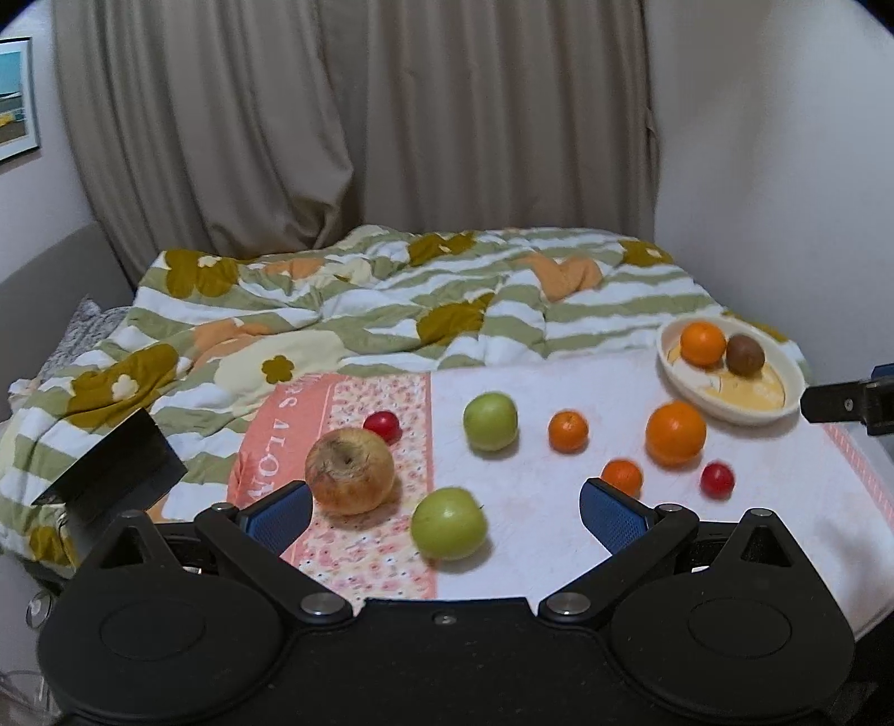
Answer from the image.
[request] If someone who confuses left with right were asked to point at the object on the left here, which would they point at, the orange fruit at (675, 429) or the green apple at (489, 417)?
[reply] The orange fruit.
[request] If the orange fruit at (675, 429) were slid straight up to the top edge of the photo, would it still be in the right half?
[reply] Yes.
